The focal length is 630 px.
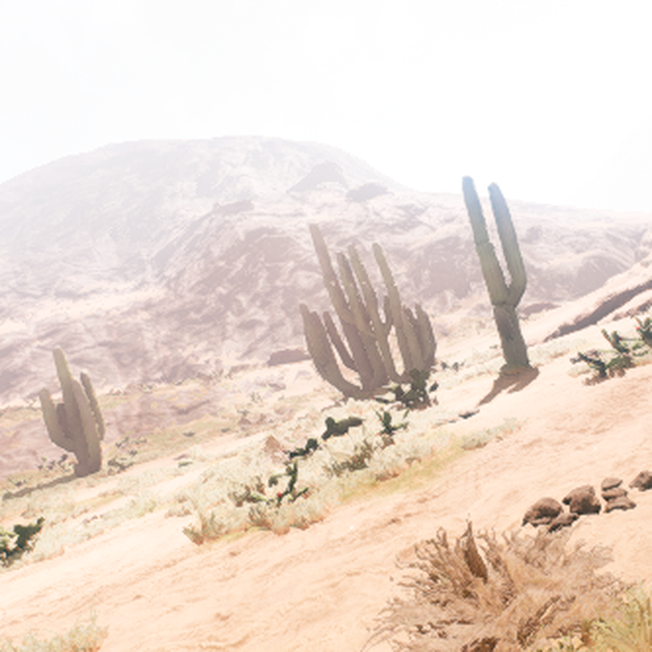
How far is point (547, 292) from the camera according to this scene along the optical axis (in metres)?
44.5

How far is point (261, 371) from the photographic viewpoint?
35.0 meters

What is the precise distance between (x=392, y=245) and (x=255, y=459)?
48305 mm

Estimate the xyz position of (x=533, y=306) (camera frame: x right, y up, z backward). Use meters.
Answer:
(10.08, 0.90, -29.20)

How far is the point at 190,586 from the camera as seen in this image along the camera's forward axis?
4.18m

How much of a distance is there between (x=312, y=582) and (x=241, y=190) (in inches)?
3280

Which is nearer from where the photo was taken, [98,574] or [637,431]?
[637,431]

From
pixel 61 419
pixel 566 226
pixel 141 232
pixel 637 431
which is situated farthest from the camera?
pixel 141 232

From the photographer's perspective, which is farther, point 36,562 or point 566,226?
point 566,226

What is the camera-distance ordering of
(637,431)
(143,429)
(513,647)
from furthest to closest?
1. (143,429)
2. (637,431)
3. (513,647)

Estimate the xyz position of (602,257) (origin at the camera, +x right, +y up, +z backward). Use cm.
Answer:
(2152, 528, -4651)

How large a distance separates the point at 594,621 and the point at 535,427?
403 cm

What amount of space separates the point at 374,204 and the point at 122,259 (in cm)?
3122

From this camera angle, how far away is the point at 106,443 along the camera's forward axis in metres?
27.5

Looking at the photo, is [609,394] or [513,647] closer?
[513,647]

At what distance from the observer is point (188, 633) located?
3278 mm

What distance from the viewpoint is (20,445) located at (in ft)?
88.5

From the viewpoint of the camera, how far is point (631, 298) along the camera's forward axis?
1524 centimetres

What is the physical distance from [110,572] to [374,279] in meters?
47.7

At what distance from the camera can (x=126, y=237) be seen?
81.1 meters

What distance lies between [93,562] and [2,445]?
75.0 ft

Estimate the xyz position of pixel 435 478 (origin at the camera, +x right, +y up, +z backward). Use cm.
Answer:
(89, -123, -484)

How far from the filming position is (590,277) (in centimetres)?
4512
